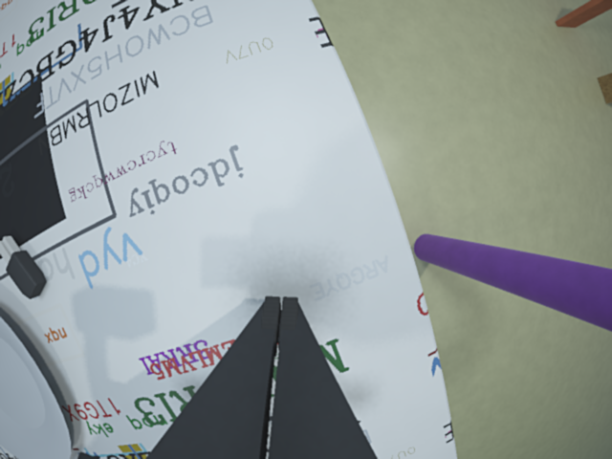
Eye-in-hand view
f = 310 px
Query: How much space is there between your fingertips and the plate seen at column 28, row 405? (in millimetres) Digits only.
Result: 223
Query: The plug seen at column 22, row 269 sits on which side of the fingers, left or right?
Result: left
Query: For alignment with pixel column 281, row 155, how should the TCP move across and up or down in its own frame? (in millimetres)
Result: left by 2 and up by 54
Query: would 60mm of forward travel leave the gripper short of pixel column 281, row 155
True or false?
Result: False
Query: Estimate depth: the plug seen at column 22, row 269. (in millimetres) Digits only.
Result: 123
Query: Quick one: gripper-relative move to pixel column 361, row 316, all three components? (in millimetres)
Result: right by 40, down by 23 and forward by 16
Query: How much further along its pointing direction must the tool tip go to reach the level of pixel column 157, row 53? (in millimetres) Digits only.
Result: 64
